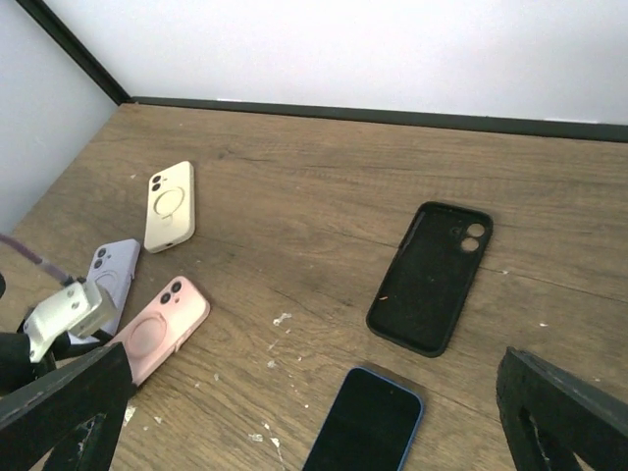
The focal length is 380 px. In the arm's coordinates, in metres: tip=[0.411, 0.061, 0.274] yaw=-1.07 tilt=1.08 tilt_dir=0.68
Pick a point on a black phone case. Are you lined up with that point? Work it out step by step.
Black phone case: pixel (415, 309)
Spot straight below the gripper: (425, 461)
Gap right in the image ≈ 0.011 m, ignoring height (the point only appears left of the landing spot because of the viewpoint)
Gap up in the image ≈ 0.123 m
Image right, in the arm's axes = (cos(yaw), sin(yaw)) = (cos(-1.07), sin(-1.07)) = (0.480, -0.877)
Image up, in the arm's axes = (-sin(yaw), cos(yaw)) = (0.877, 0.480)
Move = gap right * image right + gap up * image up = 0.011 * (0.480, -0.877) + 0.123 * (0.877, 0.480) = (0.113, 0.049) m
Target = tip + move = (0.411, 0.061) + (0.113, 0.049) = (0.524, 0.110) m
Distance to move = sqrt(0.113^2 + 0.049^2) = 0.123 m
Lined up (within 0.02 m)? 0.123 >= 0.02, so no
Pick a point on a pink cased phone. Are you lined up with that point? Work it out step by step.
Pink cased phone: pixel (167, 323)
Spot straight below the gripper: (425, 461)
Gap right in the image ≈ -0.269 m
Gap up in the image ≈ 0.145 m
Image right, in the arm's axes = (cos(yaw), sin(yaw)) = (cos(-1.07), sin(-1.07)) = (0.480, -0.877)
Image up, in the arm's axes = (-sin(yaw), cos(yaw)) = (0.877, 0.480)
Move = gap right * image right + gap up * image up = -0.269 * (0.480, -0.877) + 0.145 * (0.877, 0.480) = (-0.002, 0.306) m
Target = tip + move = (0.411, 0.061) + (-0.002, 0.306) = (0.409, 0.367) m
Distance to move = sqrt((-0.002)^2 + 0.306^2) = 0.306 m
Lined up (within 0.02 m)? 0.306 >= 0.02, so no
